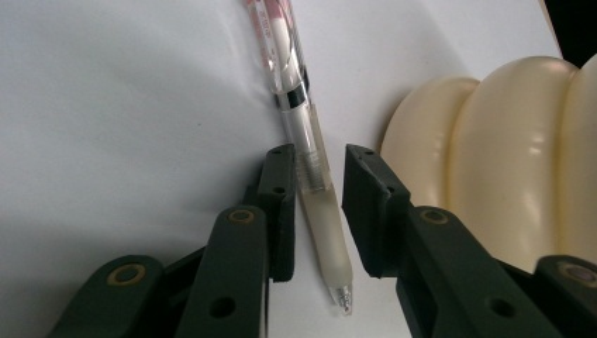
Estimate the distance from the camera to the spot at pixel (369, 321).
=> The camera is 137 millimetres from the spot at pixel (369, 321).
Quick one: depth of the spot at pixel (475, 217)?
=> The camera is 103 millimetres from the spot at pixel (475, 217).
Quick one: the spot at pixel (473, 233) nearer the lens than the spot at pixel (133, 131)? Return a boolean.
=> false
